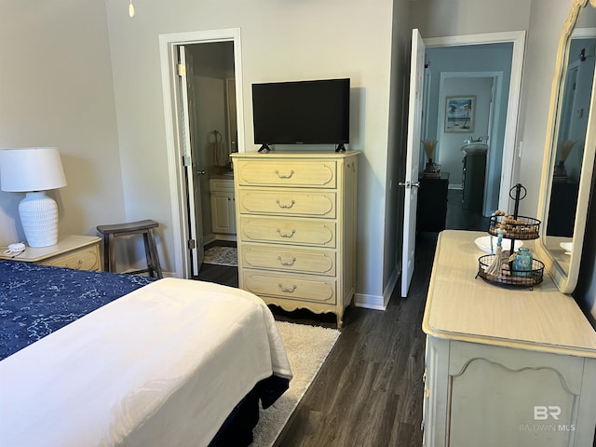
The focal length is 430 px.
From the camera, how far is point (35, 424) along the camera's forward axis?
108cm

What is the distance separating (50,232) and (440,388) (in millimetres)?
2807

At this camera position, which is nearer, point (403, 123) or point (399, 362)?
point (399, 362)

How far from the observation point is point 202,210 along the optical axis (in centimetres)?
529

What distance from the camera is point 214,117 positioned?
17.7ft

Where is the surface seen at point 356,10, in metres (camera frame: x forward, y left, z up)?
(3.13, -0.42, 1.54)

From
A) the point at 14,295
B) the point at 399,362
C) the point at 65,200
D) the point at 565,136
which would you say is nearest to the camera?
the point at 565,136

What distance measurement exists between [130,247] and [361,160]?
2.38m

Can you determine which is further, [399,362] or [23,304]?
[399,362]

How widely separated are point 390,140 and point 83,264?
2.48 metres

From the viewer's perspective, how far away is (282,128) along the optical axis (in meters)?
3.32

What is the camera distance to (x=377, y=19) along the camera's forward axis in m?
3.09

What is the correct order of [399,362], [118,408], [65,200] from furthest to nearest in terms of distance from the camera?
[65,200] → [399,362] → [118,408]

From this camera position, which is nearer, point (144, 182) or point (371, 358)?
point (371, 358)

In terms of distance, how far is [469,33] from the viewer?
3.69m

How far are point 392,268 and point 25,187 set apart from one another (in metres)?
2.96

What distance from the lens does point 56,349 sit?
4.63 ft

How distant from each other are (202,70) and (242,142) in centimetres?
188

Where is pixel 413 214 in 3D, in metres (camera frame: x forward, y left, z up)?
(3.76, -1.00, 0.08)

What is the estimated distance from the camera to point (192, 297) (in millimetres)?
1845

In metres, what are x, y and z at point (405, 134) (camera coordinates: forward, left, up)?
(4.07, -1.01, 0.83)

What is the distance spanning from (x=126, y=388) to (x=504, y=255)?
1.39m

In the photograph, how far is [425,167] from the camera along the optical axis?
6.28m
